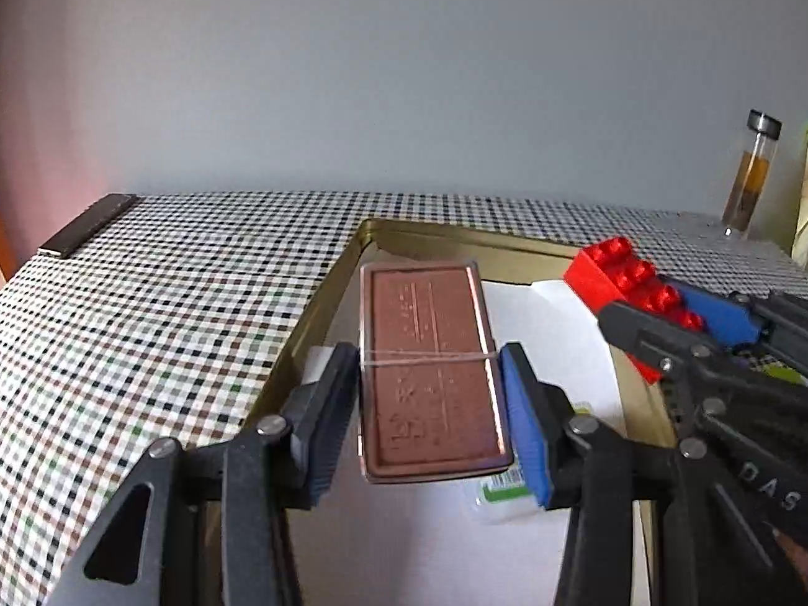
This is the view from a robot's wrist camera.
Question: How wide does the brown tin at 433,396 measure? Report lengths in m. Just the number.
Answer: 0.04

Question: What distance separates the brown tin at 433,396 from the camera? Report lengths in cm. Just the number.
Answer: 10

